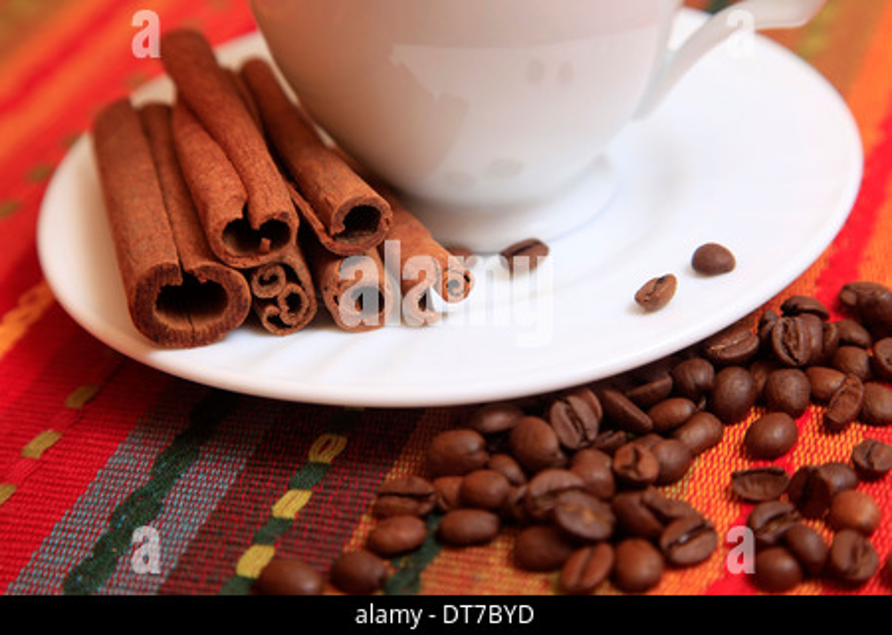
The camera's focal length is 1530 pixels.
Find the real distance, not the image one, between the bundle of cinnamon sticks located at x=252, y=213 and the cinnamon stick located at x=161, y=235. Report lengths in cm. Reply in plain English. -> The actual distance between the bundle of cinnamon sticks located at x=252, y=213 and the cinnamon stick located at x=161, y=235 is close to 1.7 cm.
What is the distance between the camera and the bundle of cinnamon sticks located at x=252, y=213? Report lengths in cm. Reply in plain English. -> The z-distance from the camera to the bundle of cinnamon sticks located at x=252, y=213 is 25.7 cm.
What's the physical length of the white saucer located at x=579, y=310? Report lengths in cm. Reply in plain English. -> In the real world, the longest dimension of the white saucer located at x=579, y=310 is about 13.8 cm.
